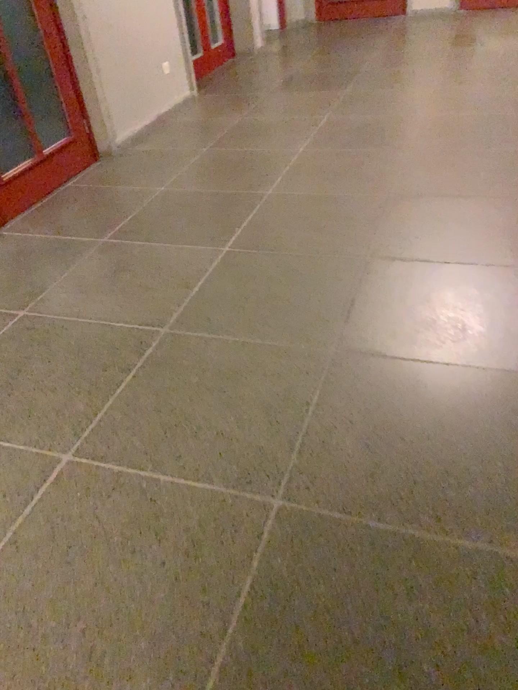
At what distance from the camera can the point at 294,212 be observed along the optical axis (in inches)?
119

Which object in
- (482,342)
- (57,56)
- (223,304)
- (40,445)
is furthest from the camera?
(57,56)

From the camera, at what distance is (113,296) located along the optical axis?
254cm

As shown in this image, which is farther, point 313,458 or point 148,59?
point 148,59

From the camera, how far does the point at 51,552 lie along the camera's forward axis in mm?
1519

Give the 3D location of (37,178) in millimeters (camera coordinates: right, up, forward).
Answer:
(-1336, 971, 3469)

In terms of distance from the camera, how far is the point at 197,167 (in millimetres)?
3764

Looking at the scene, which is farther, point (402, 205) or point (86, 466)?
point (402, 205)

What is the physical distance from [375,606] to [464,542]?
28cm

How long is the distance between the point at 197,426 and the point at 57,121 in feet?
8.86

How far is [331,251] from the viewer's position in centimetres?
265

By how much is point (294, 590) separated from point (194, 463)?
1.65ft

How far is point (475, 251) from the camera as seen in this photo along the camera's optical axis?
2520 millimetres

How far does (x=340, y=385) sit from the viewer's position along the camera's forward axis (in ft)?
6.26

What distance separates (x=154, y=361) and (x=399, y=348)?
2.95 feet

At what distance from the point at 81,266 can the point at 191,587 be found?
1.85 m

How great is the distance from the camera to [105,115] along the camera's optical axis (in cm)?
393

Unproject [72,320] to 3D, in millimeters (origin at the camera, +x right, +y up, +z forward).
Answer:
(-783, 71, 2418)

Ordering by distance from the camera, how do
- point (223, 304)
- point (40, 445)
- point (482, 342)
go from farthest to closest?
point (223, 304)
point (482, 342)
point (40, 445)

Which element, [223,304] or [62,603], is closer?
[62,603]

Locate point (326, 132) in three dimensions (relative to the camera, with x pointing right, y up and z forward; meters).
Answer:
(0.49, 1.46, 4.05)

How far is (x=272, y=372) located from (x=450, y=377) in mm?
596

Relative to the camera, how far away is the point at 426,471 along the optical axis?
159 cm
